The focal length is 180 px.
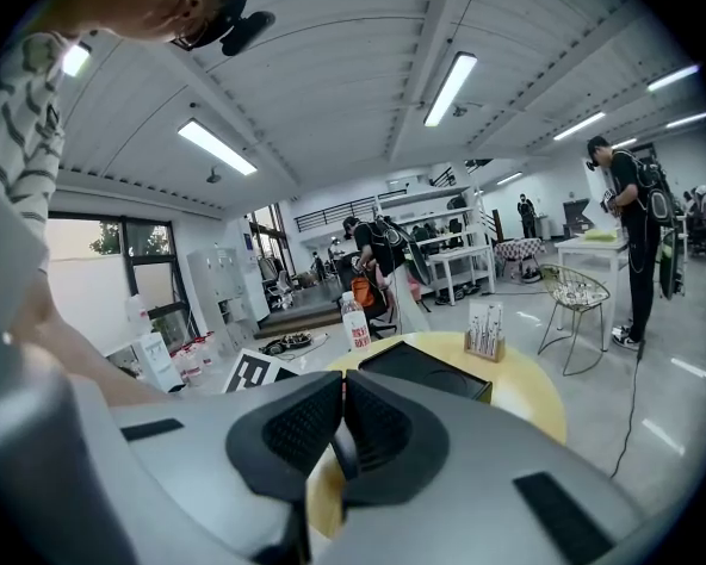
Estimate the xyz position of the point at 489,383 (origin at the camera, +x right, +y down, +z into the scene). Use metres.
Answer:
(0.223, 0.162, 0.232)

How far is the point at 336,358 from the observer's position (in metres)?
1.930

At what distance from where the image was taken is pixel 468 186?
2891mm

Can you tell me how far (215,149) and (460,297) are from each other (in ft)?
12.339

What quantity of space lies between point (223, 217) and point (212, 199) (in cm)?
58.9

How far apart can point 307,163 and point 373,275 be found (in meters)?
2.420

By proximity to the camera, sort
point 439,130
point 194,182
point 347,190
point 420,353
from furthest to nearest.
point 347,190, point 439,130, point 194,182, point 420,353

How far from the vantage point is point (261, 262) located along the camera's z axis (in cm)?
452.5

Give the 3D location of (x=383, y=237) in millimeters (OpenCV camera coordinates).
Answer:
(289, -424, 1677)

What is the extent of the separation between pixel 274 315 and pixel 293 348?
1.680m

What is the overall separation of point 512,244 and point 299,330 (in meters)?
4.226

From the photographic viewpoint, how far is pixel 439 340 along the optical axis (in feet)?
1.770

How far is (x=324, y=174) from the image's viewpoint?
3353 mm

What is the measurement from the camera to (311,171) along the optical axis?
319.3 cm

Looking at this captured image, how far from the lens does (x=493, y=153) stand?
3.014 metres

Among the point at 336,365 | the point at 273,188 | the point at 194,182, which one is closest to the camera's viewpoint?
the point at 336,365

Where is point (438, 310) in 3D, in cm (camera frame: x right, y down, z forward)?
(125.0, 40.7, 250.5)

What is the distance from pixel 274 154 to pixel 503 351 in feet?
10.308

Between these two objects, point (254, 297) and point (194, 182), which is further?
point (254, 297)

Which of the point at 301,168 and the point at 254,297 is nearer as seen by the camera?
the point at 301,168

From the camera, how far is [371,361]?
407mm

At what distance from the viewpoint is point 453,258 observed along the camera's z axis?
2.454 m

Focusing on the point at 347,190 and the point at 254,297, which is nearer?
the point at 254,297
